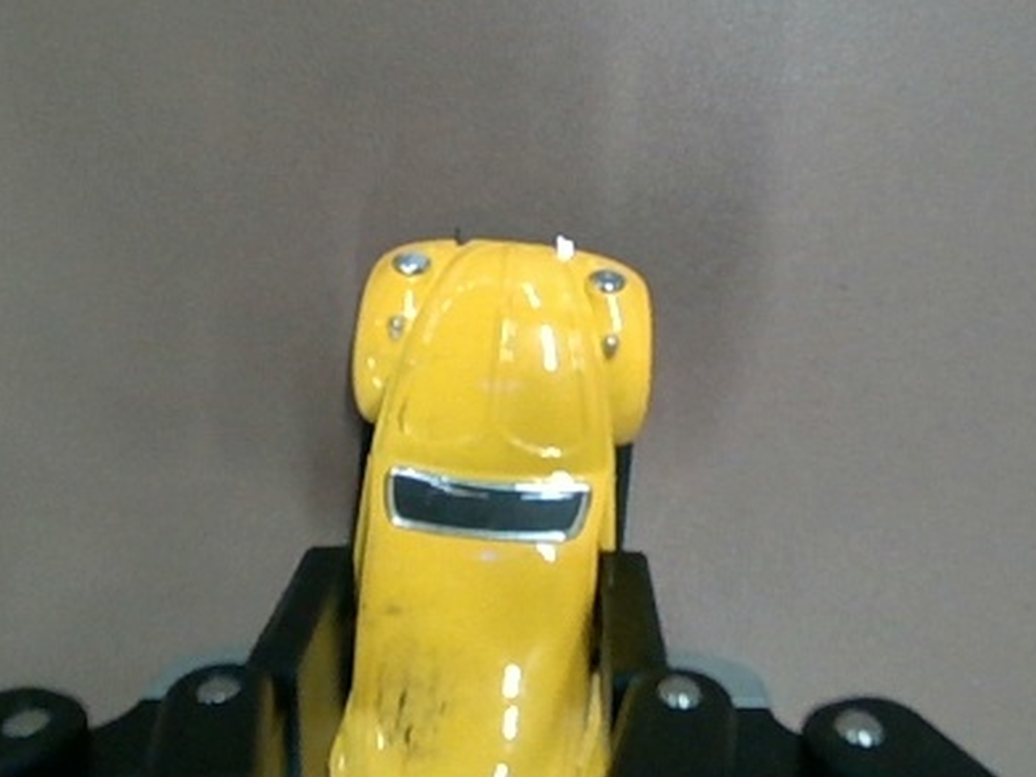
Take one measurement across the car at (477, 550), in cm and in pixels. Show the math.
Real span: about 3.5 cm
Edge pixels: (355, 544), (598, 557)
Span in pixels = sqrt((598 - 355)^2 + (557 - 544)^2) = 243 px
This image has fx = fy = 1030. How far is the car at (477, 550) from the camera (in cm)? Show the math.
Depth = focal length * real span / span in pixels = 1030 * 3.5 / 243 = 14.8 cm
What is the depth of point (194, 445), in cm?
17.8
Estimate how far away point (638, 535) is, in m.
0.18
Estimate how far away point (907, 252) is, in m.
0.18
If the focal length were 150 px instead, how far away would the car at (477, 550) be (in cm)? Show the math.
Depth = focal length * real span / span in pixels = 150 * 3.5 / 243 = 2.2 cm
